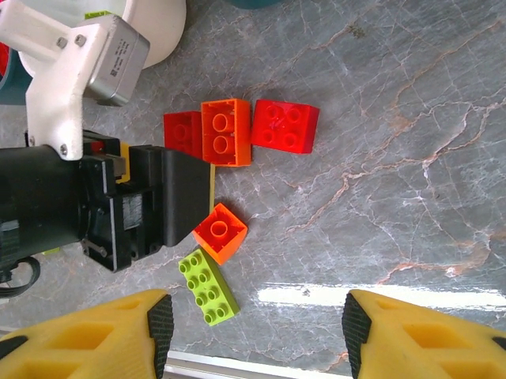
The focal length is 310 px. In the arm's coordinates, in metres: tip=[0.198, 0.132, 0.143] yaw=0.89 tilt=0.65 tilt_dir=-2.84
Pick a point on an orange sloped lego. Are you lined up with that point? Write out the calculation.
Orange sloped lego: at (220, 233)
Going straight down, the gripper lands at: (362, 221)
Gap right in the picture ≈ -0.102 m
Gap up in the picture ≈ -0.017 m
Picture right, in the arm's axes = (cos(yaw), sin(yaw)) = (cos(0.89), sin(0.89)) = (0.629, 0.777)
Picture up, in the arm's axes = (-sin(yaw), cos(yaw)) = (-0.777, 0.629)
Move = gap right × picture right + gap up × picture up = -0.102 × (0.629, 0.777) + (-0.017) × (-0.777, 0.629) = (-0.051, -0.090) m
New position = tip + move = (0.198, 0.132) + (-0.051, -0.090) = (0.147, 0.042) m
Length of the move = √((-0.051)² + (-0.090)²) = 0.103 m
Lined up (within 0.02 m)? 0.103 ≥ 0.02, so no
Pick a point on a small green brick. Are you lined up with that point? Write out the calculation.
Small green brick: at (206, 282)
Going straight down, the gripper lands at: (362, 221)
Gap right in the picture ≈ -0.123 m
Gap up in the picture ≈ -0.065 m
Picture right, in the arm's axes = (cos(yaw), sin(yaw)) = (cos(0.89), sin(0.89)) = (0.629, 0.777)
Picture up, in the arm's axes = (-sin(yaw), cos(yaw)) = (-0.777, 0.629)
Move = gap right × picture right + gap up × picture up = -0.123 × (0.629, 0.777) + (-0.065) × (-0.777, 0.629) = (-0.027, -0.136) m
New position = tip + move = (0.198, 0.132) + (-0.027, -0.136) = (0.171, -0.004) m
Length of the move = √((-0.027)² + (-0.136)²) = 0.139 m
Lined up (within 0.02 m)? 0.139 ≥ 0.02, so no
